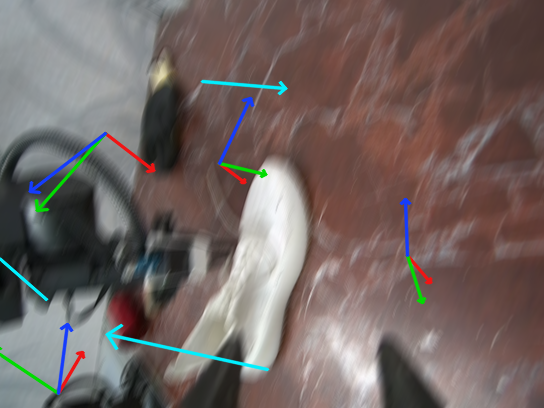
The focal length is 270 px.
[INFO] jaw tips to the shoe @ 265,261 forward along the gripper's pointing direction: 0.179 m
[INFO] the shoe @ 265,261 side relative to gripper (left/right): left
